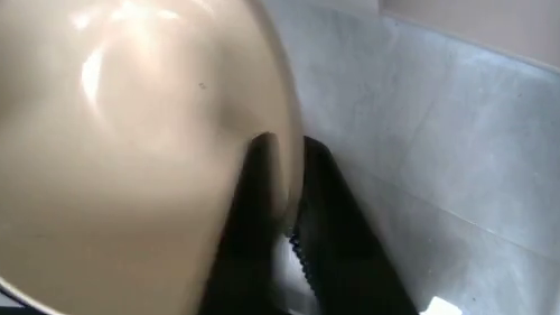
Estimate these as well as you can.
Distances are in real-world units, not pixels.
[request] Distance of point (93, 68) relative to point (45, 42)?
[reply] 2.2 cm.
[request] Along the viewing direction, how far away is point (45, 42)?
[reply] 15.2 cm.
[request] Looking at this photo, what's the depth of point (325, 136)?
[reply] 70.0 cm.
